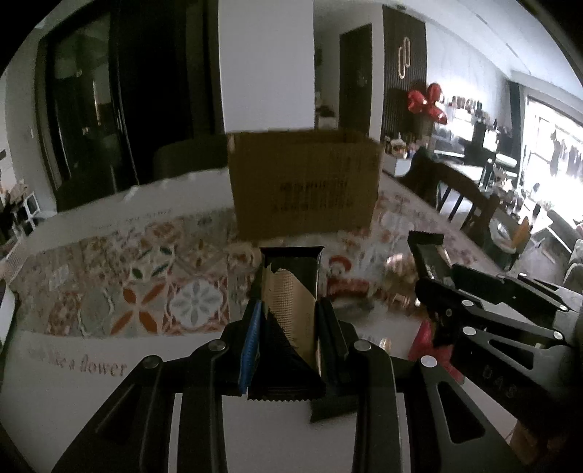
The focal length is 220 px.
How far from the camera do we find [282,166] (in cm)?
28.5

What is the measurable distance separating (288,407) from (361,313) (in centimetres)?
12.5

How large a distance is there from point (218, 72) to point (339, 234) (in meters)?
1.290

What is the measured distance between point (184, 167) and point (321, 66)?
3840mm

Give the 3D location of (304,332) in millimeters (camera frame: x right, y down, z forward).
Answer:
(8, 43, 107)

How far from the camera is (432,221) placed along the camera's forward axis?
40.2 cm

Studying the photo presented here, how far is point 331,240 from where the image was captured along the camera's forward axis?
0.357 m

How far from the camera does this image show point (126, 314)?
0.238m

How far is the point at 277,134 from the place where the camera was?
1.256 feet

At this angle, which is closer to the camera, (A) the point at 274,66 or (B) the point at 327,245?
(B) the point at 327,245

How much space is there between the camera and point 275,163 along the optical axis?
28.1cm

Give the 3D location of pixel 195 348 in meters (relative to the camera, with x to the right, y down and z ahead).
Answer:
(-0.102, 0.110, 0.211)

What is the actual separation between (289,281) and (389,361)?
0.232 feet

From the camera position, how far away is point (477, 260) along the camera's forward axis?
30.4 cm

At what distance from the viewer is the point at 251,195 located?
30.7cm

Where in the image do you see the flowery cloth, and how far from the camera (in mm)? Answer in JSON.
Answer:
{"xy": [146, 284], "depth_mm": 284}

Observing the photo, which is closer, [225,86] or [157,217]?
[157,217]

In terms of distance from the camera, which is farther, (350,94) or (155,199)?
(350,94)
